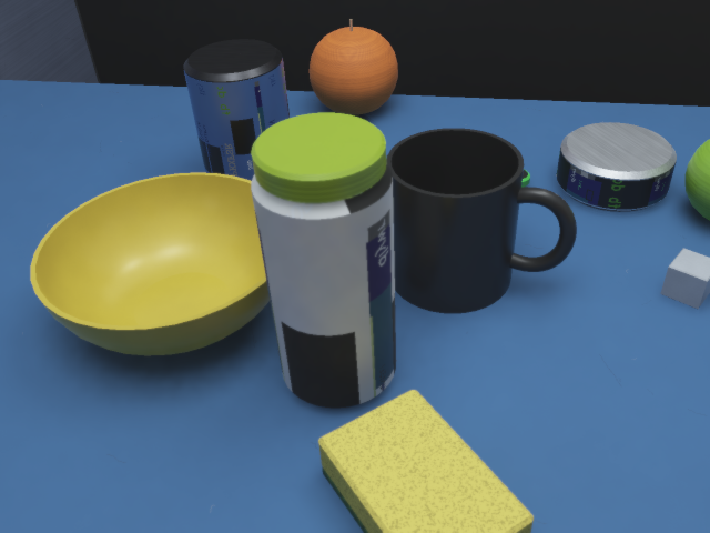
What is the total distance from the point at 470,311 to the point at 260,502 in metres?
0.182

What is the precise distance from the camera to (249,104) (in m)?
0.513

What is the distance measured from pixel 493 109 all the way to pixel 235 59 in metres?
0.270

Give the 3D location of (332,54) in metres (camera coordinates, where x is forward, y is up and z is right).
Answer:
(0.630, 0.189, -0.020)

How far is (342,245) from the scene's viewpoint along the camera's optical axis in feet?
1.057

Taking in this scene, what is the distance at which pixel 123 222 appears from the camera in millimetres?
495

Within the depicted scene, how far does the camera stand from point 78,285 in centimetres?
45.9

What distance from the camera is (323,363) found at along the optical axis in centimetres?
36.9

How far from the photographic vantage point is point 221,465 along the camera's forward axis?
372mm

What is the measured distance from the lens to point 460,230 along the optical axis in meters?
0.413

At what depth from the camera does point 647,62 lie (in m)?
0.990

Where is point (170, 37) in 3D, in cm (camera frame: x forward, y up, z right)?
(110.8, 36.1, -29.1)

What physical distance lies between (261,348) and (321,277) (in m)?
0.124

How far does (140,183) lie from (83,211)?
0.043 metres

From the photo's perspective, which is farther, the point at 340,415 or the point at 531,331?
the point at 531,331

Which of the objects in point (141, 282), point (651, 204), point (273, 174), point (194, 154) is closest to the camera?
point (273, 174)

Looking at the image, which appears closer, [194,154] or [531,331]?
[531,331]
